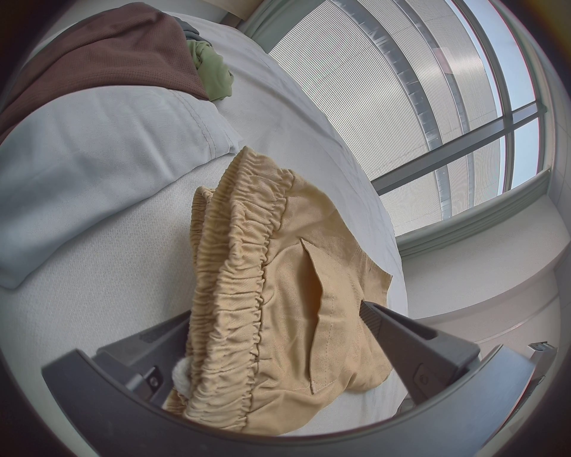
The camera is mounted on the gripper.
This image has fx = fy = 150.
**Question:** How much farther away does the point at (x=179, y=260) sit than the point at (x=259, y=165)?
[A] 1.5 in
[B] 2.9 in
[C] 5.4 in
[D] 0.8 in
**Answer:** [D]

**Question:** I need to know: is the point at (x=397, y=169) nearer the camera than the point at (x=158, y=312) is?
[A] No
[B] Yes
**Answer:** [A]

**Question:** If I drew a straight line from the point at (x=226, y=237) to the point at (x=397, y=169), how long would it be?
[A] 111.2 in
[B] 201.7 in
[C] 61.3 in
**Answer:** [C]

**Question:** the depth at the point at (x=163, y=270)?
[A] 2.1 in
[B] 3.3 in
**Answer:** [B]

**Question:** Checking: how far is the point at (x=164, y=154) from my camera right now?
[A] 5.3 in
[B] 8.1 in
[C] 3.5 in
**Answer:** [C]

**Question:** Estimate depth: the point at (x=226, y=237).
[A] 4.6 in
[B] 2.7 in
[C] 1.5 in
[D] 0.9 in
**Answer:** [B]

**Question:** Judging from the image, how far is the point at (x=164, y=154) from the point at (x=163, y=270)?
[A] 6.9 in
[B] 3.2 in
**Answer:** [B]

